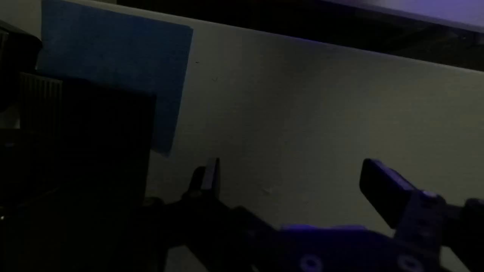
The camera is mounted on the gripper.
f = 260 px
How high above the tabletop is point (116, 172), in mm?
27 mm
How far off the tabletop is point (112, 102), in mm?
28 mm
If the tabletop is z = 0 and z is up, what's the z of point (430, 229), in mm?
295 mm
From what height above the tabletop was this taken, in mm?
388 mm
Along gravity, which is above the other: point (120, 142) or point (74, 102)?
point (74, 102)
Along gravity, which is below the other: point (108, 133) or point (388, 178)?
point (108, 133)
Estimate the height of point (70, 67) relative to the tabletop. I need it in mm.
0 mm
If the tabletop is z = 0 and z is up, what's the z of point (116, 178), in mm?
28 mm
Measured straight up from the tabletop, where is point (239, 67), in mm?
0 mm
